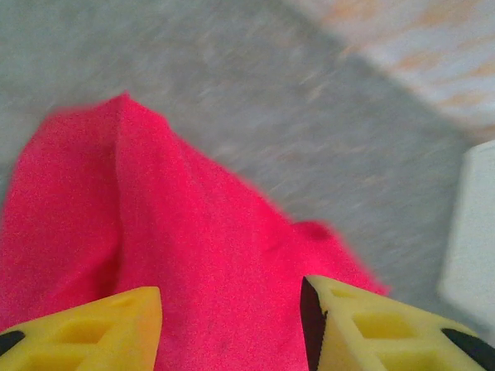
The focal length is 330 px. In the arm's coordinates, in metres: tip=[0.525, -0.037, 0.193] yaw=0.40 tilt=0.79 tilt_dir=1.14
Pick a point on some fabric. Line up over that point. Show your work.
Fabric: at (117, 207)
Where the gripper would land: (97, 236)
Offset right in the picture ≈ 0.013 m
Offset up in the picture ≈ 0.018 m
Picture right, in the arm's axes = (cos(yaw), sin(yaw)) = (cos(0.40), sin(0.40)) = (0.921, 0.389)
Picture up, in the arm's axes = (-sin(yaw), cos(yaw)) = (-0.389, 0.921)
Move = offset right · picture right + offset up · picture up = 0.013 · (0.921, 0.389) + 0.018 · (-0.389, 0.921) = (0.005, 0.022) m
Goal = tip + move = (0.525, -0.037) + (0.005, 0.022) = (0.530, -0.015) m
Length of the move = √(0.005² + 0.022²) = 0.023 m
Lined up already (within 0.02 m)? 0.023 ≥ 0.02, so no
